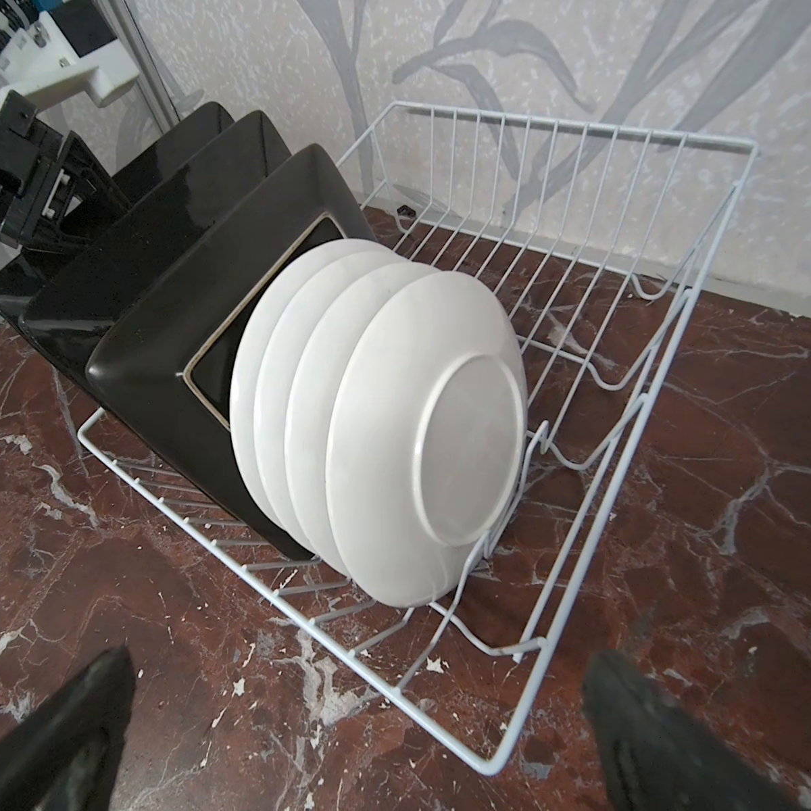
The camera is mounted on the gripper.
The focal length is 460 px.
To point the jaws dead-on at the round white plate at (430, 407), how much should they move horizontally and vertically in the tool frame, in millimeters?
Right by 44 mm / down by 22 mm

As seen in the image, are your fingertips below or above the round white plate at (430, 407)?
Below

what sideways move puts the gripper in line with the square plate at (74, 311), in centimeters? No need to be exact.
Left by 16 cm

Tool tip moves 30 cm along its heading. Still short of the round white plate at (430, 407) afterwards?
Nope

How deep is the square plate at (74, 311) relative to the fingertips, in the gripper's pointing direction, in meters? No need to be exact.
Approx. 0.20 m

